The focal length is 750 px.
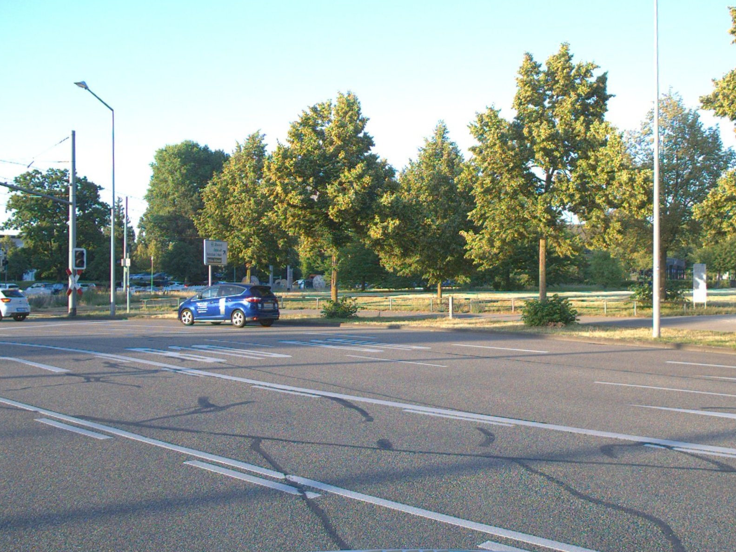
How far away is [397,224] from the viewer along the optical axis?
31263mm

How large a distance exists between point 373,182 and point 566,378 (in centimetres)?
1959

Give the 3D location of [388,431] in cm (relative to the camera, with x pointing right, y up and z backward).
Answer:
(22, -158, -802)

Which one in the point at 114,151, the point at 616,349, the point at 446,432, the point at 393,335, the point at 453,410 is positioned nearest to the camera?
the point at 446,432

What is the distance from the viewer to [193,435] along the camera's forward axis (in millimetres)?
7664

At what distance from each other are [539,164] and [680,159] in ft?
32.1

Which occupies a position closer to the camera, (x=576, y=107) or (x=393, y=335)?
(x=393, y=335)

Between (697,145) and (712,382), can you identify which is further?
(697,145)

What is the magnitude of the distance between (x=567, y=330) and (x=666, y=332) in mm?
3011

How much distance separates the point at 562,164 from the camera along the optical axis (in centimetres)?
2427

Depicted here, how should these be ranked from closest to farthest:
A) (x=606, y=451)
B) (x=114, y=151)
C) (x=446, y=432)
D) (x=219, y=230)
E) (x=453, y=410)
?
1. (x=606, y=451)
2. (x=446, y=432)
3. (x=453, y=410)
4. (x=114, y=151)
5. (x=219, y=230)

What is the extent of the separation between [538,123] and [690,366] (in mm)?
11087

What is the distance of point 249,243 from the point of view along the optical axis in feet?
144

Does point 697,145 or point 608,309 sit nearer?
point 697,145

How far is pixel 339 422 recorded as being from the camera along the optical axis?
27.9 feet

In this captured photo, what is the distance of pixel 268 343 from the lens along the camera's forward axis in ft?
64.9

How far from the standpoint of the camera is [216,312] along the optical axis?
28666 millimetres

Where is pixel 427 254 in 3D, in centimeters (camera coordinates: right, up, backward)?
(296, 104, -3705)

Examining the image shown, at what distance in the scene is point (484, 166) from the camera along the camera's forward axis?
28312 millimetres

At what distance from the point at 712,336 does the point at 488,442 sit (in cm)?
1687

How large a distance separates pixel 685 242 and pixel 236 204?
2562 centimetres

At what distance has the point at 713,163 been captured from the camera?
3034cm

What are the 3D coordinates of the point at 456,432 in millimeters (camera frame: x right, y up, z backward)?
(947, -1587, -7972)
